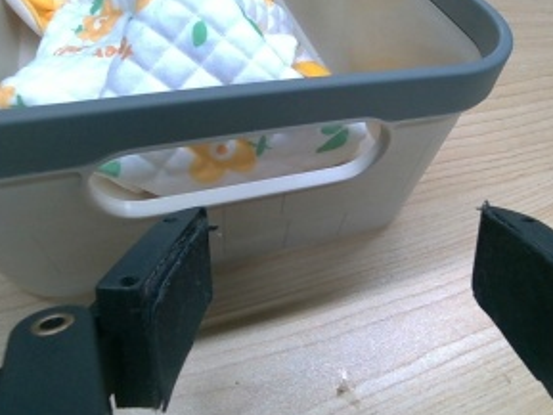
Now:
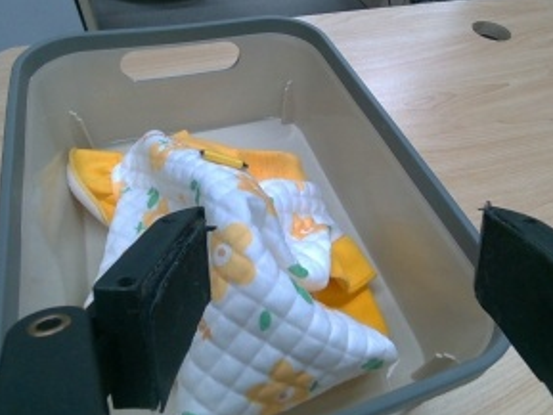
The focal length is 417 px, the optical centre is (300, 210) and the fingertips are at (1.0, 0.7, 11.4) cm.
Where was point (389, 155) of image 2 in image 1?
out of view
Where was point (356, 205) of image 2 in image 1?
[329, 37]
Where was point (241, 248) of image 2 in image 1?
out of view
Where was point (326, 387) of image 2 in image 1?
[277, 156]
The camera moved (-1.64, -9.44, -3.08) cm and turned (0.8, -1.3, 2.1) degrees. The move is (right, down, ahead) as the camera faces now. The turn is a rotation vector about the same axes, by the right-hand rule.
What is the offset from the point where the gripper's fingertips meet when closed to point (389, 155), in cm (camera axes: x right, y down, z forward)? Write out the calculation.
Match in image 1: out of view, so can't triangulate
Depth by eye ~ 23.5 cm
Right of the camera = (x - centre x) * depth / focal length = (389 - 300) * 23.5 / 417 = 5.0 cm
Down from the camera = (y - centre y) * depth / focal length = (155 - 210) * 23.5 / 417 = -3.1 cm
From the fingertips = (right, down, depth) - fingertips = (5.0, -3.1, 23.5) - (1.0, 0.7, 11.4) = (4.0, -3.8, 12.1) cm
Between the fingers? no
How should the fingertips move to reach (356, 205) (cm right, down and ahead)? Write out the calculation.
Match in image 1: (329, 37)
Lens distortion: small
Corrected for the turn = (329, 37) rotated by (-0.8, 1.3, -2.1) degrees = (332, 42)
Parallax in y = 42 - 205 = -163 px
Pixels from centre = 42 - 210 = -168 px
Depth = (focal length * move down - pixels from centre * move ahead) / parallax = (417 * (-9.44) - (-168) * (-3.08)) / (-163) = (-3936.48 - 517.44) / (-163) = -4453.92 / (-163) = 27.3 cm
Right of the camera = (x - centre x) * depth / focal length = (356 - 300) * 27.3 / 417 = 3.7 cm
Down from the camera = (y - centre y) * depth / focal length = (205 - 210) * 27.3 / 417 = -0.3 cm
From the fingertips = (right, down, depth) - fingertips = (3.7, -0.3, 27.3) - (1.0, 0.7, 11.4) = (2.7, -1.0, 15.9) cm
Between the fingers? no
